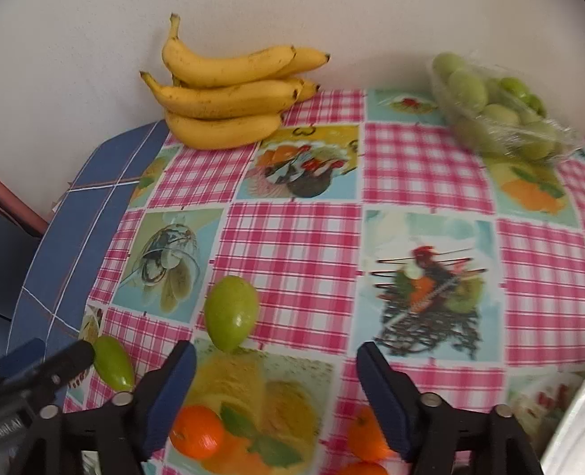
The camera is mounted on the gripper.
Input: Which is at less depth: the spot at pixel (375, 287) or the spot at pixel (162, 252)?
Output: the spot at pixel (375, 287)
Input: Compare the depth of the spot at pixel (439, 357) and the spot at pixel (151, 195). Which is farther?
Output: the spot at pixel (151, 195)
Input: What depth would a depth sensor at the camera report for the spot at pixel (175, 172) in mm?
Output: 328 millimetres
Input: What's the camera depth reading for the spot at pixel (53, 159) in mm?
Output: 538 millimetres
